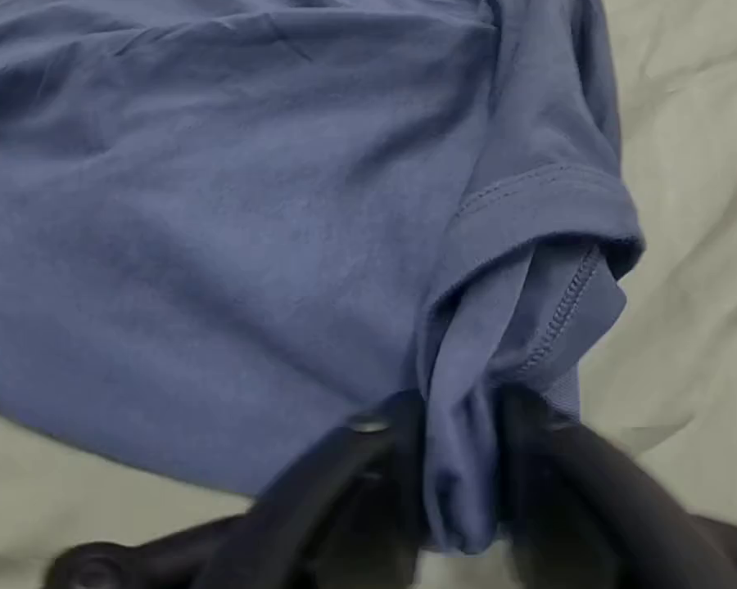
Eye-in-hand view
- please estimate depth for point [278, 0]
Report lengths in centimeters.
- 25.5 centimeters
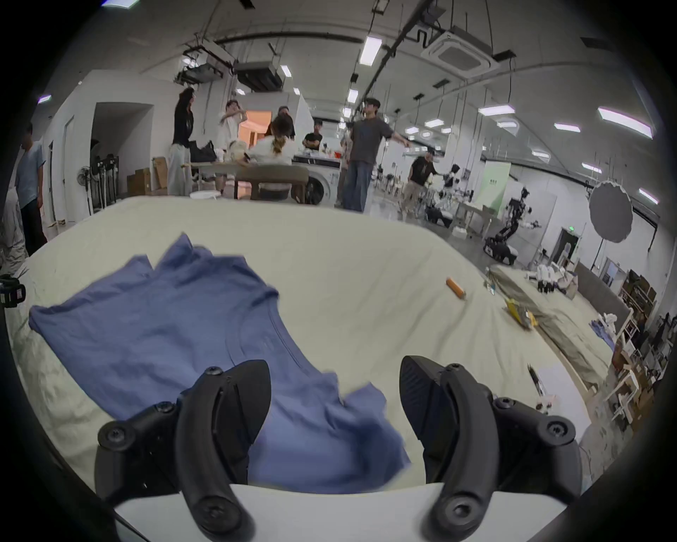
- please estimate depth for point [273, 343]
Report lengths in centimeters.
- 26.2 centimeters
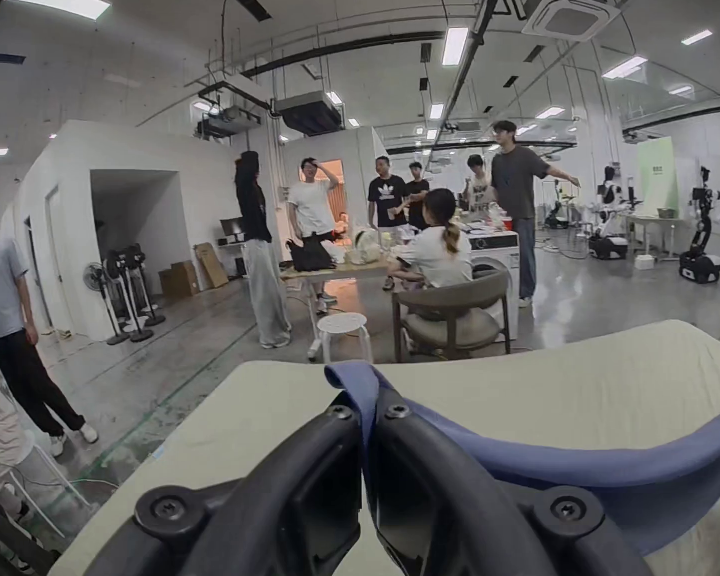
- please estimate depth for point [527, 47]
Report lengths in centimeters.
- 479.4 centimeters
